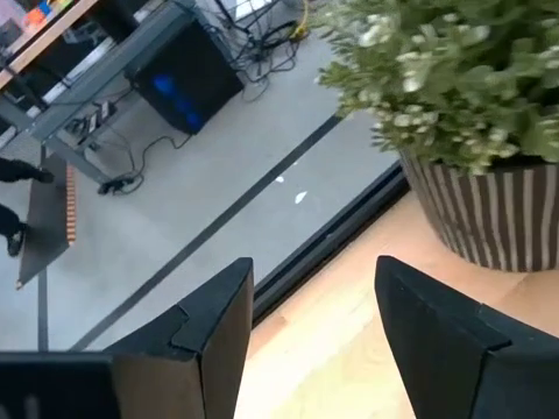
[request] I need the depth offset of point (x=56, y=217) relative to point (x=366, y=249), please. Give it in cm.
[reply] Around 223 cm
[request] Let me know the depth of point (x=249, y=307). Give it in cm.
[reply] Around 10 cm
[request] Please compare point (x=437, y=182) and point (x=89, y=292) and say which is nearer to the camera.
[reply] Point (x=437, y=182)
[request] What is the depth value of point (x=277, y=190) in cm?
[reply] Around 163 cm
[request] Find out if point (x=37, y=220) is farther than 500 cm from the camera
True or false?
[reply] False
